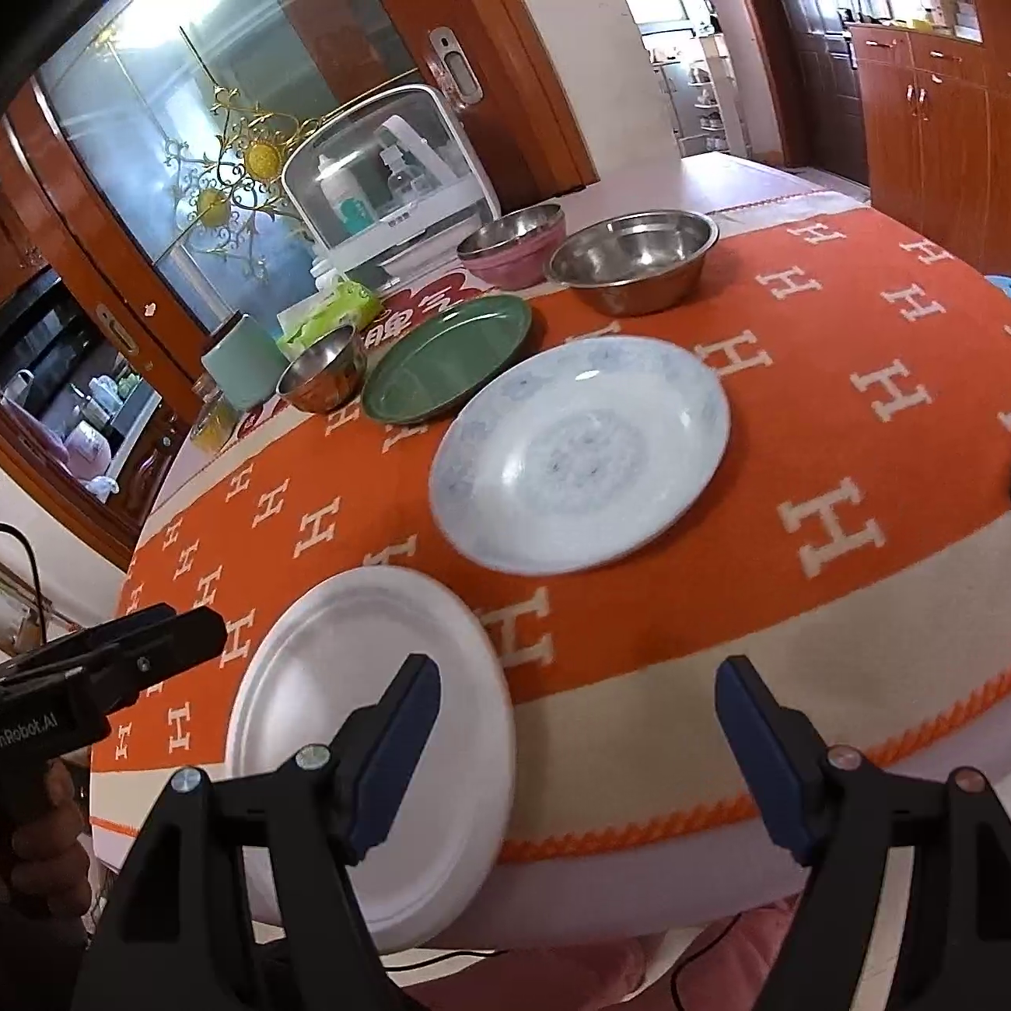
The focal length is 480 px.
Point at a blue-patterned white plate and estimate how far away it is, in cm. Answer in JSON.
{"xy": [595, 444], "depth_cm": 28.5}
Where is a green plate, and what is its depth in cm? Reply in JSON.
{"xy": [465, 345], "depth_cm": 41.0}
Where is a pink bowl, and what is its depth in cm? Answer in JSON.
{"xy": [517, 268], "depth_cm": 41.8}
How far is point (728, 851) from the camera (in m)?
0.154
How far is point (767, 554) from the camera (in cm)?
21.8
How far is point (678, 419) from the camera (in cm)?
27.1
